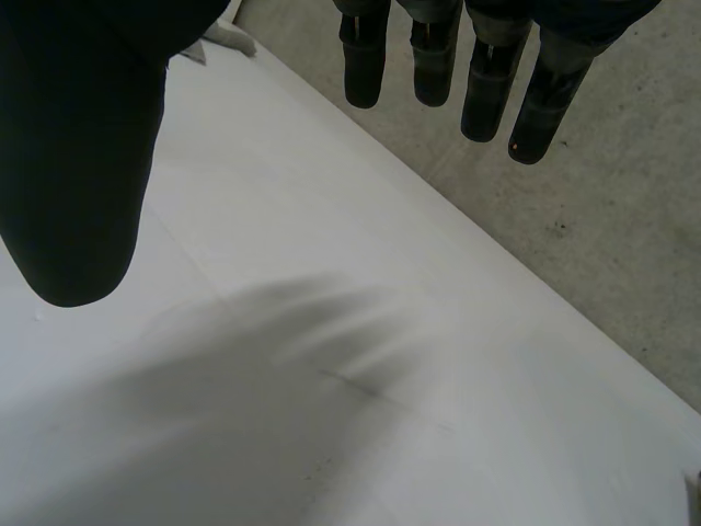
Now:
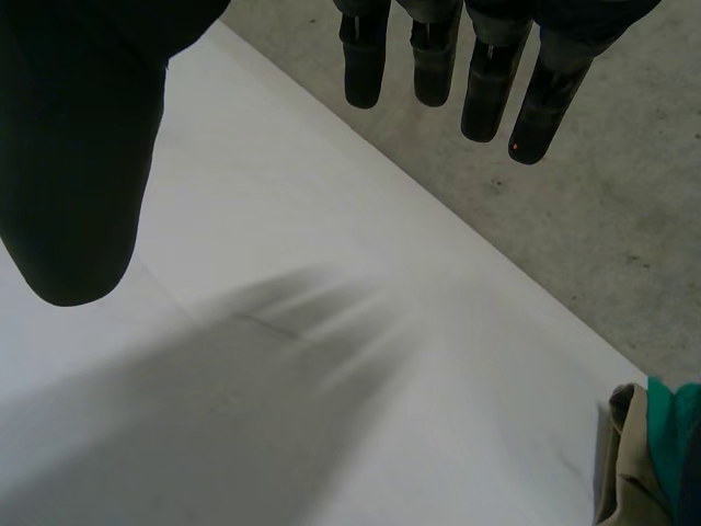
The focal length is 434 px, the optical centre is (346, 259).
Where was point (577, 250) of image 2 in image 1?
[648, 299]
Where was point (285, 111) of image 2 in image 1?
[348, 152]
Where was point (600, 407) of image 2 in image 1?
[688, 479]
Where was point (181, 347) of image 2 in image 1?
[275, 408]
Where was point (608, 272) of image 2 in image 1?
[683, 324]
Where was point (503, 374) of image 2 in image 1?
[580, 437]
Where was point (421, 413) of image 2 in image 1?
[504, 482]
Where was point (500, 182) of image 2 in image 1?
[563, 225]
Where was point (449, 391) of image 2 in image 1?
[529, 457]
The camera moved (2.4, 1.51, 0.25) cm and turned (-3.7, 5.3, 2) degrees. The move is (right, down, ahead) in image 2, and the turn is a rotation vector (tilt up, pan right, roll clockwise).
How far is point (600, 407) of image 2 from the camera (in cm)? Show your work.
In image 1: (688, 479)
Lens distortion: small
With the camera's turn undone = (688, 479) rotated by (3.7, -5.3, -2) degrees = (625, 422)
Shift in x = 625 - 600 = 25 px
Pixels from centre = 625 - 346 = 279 px
Depth = (focal length × move right - pixels from centre × move ahead) / shift = (434 × 2.4 - 279 × 0.25) / 25 = (1041.6 - 69.75) / 25 = 971.85 / 25 = 38.9 cm
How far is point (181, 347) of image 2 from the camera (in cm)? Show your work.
In image 1: (275, 408)
Lens distortion: small
With the camera's turn undone = (275, 408) rotated by (3.7, -5.3, -2) degrees = (240, 383)
Shift in x = 240 - 181 = 59 px
Pixels from centre = 240 - 346 = -106 px
Depth = (focal length × move right - pixels from centre × move ahead) / shift = (434 × 2.4 - (-106) × 0.25) / 59 = (1041.6 - (-26.5)) / 59 = 1068.1 / 59 = 18.1 cm
